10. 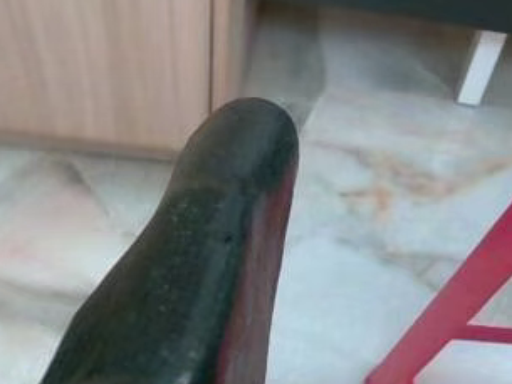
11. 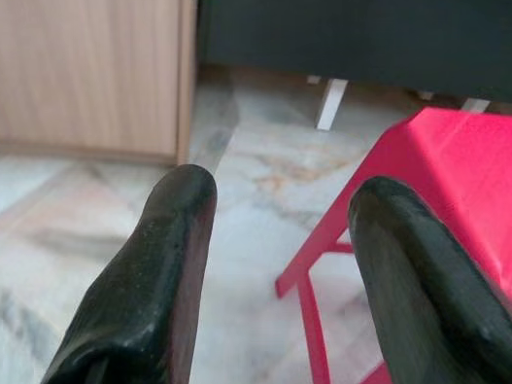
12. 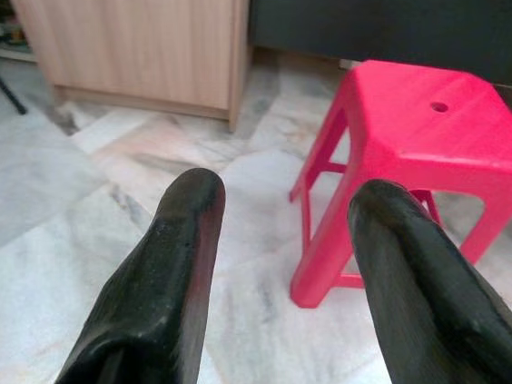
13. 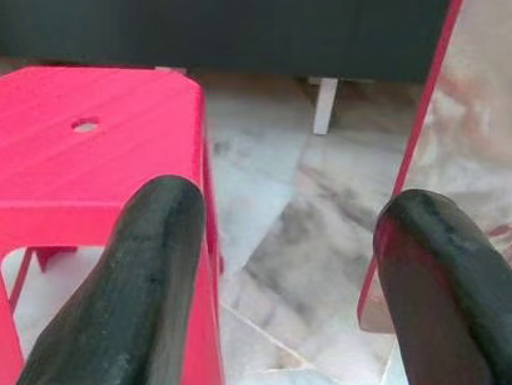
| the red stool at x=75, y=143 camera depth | 600 mm |
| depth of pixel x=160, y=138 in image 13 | 618 mm |
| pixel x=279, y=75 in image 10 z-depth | 1061 mm |
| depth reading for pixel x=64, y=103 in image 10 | 790 mm |
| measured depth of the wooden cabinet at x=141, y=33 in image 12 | 911 mm |
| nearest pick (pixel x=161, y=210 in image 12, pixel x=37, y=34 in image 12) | pixel x=161, y=210 in image 12 |
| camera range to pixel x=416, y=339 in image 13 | 88 mm |
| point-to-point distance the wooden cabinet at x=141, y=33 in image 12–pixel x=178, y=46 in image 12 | 96 mm |
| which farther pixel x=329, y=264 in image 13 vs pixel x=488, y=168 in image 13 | pixel x=329, y=264 in image 13 |
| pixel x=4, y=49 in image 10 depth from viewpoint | 735 mm |
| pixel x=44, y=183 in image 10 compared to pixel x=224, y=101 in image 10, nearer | pixel x=224, y=101 in image 10 |
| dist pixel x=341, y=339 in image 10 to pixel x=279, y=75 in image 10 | 447 mm |
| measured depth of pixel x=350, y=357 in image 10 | 773 mm |
